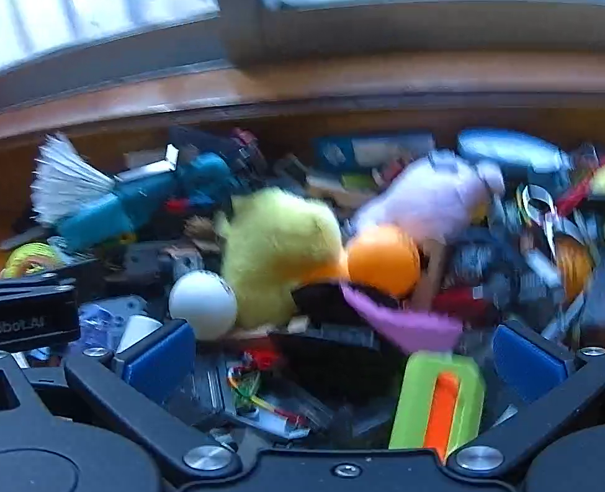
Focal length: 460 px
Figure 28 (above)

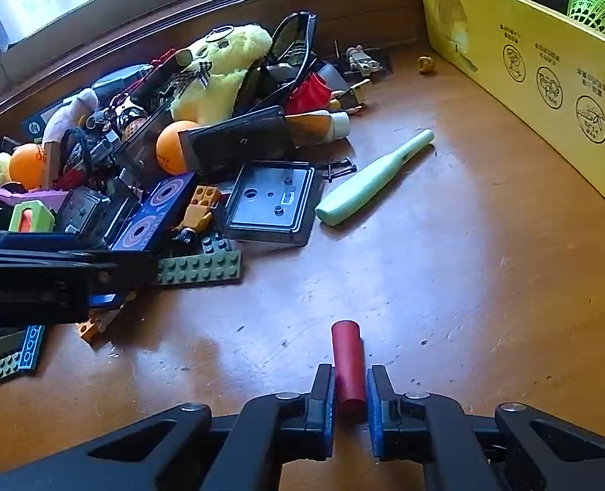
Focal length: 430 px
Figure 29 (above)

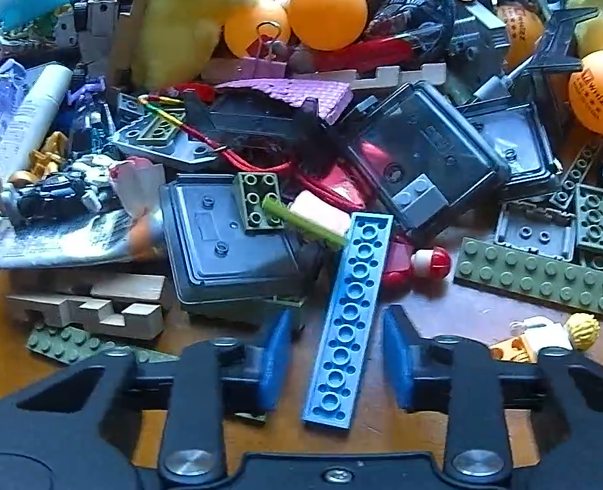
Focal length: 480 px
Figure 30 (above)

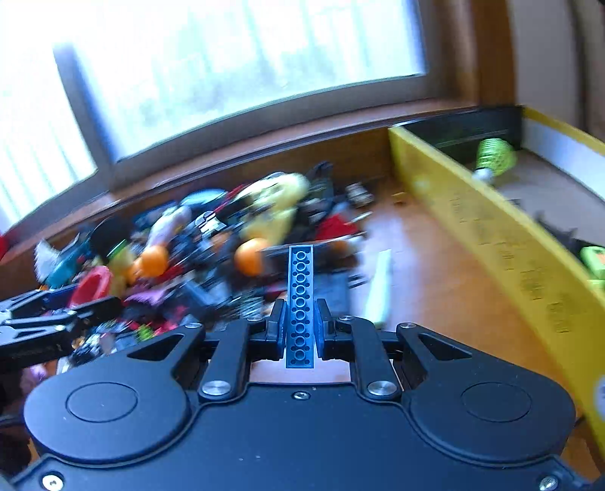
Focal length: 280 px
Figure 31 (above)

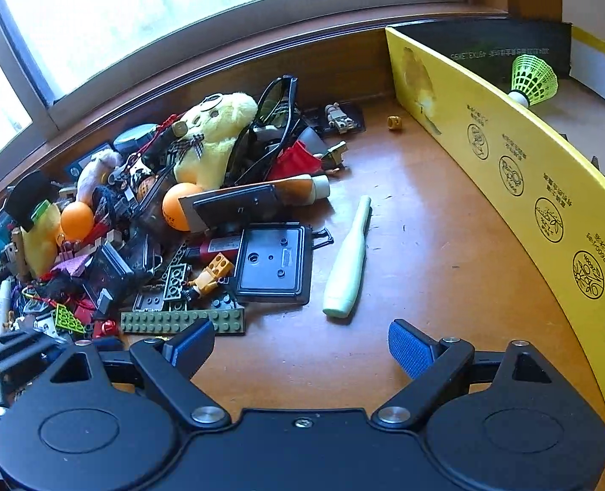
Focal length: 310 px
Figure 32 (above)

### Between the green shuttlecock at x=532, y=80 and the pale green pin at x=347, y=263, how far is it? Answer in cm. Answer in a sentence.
The pale green pin at x=347, y=263 and the green shuttlecock at x=532, y=80 sit about 29.9 centimeters from each other.

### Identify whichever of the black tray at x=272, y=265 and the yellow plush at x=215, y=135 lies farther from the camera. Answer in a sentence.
From the camera's viewpoint, the farther of the black tray at x=272, y=265 and the yellow plush at x=215, y=135 is the yellow plush.

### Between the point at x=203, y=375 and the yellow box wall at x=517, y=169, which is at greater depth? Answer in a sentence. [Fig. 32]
Between the point at x=203, y=375 and the yellow box wall at x=517, y=169, the greater distance from the camera belongs to the point at x=203, y=375.

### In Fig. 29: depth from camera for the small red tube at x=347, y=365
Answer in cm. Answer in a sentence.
Measured from the camera, the small red tube at x=347, y=365 is 15.3 centimeters away.

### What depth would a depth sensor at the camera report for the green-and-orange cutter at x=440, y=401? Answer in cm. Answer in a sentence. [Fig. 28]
The green-and-orange cutter at x=440, y=401 has a depth from the camera of 19.4 centimeters.

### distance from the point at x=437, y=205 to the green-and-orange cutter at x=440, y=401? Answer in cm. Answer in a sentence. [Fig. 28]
Between the point at x=437, y=205 and the green-and-orange cutter at x=440, y=401, the distance is 11.7 centimeters.

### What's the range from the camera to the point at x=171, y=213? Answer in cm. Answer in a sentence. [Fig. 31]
From the lens, the point at x=171, y=213 is about 37.4 centimeters away.

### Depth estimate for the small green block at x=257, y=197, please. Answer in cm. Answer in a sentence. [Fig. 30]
From the lens, the small green block at x=257, y=197 is about 19.0 centimeters away.

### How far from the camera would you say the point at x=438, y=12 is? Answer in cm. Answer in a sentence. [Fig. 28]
The picture puts the point at x=438, y=12 at a depth of 35.3 centimeters.

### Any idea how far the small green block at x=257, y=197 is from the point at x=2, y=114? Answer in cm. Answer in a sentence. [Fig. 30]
The direct distance between the small green block at x=257, y=197 and the point at x=2, y=114 works out to 19.2 centimeters.

